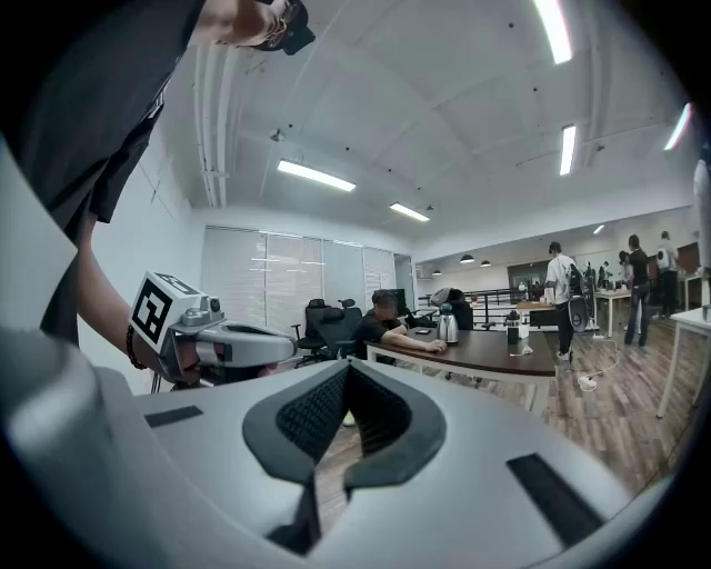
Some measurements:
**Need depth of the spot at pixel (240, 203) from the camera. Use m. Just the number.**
2.62

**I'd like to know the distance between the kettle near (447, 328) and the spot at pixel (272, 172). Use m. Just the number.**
3.80

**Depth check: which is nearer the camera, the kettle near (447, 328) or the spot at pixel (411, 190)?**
kettle near (447, 328)

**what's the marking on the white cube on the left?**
black and white square fiducial marker

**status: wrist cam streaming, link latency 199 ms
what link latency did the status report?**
199 ms

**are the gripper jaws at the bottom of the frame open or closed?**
tips closed together

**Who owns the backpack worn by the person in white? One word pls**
Unknown

